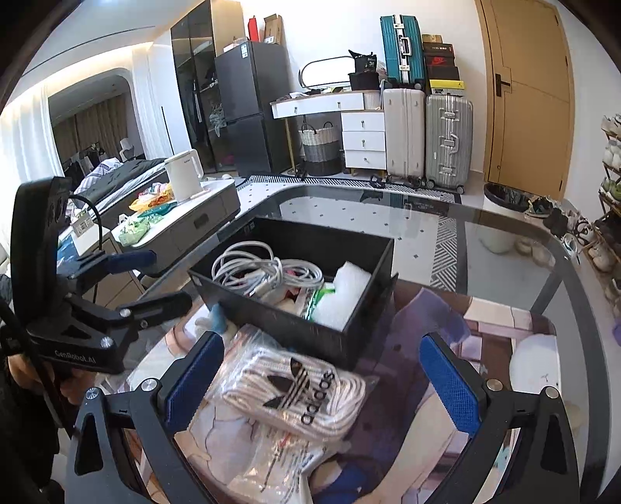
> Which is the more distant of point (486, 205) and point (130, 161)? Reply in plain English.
The farther one is point (130, 161).
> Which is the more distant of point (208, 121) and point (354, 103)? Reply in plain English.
The farther one is point (208, 121).
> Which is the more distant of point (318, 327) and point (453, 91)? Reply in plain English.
The farther one is point (453, 91).
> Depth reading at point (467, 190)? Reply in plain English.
Roughly 1.6 m from the viewpoint.
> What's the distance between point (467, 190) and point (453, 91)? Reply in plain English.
approx 0.8 m
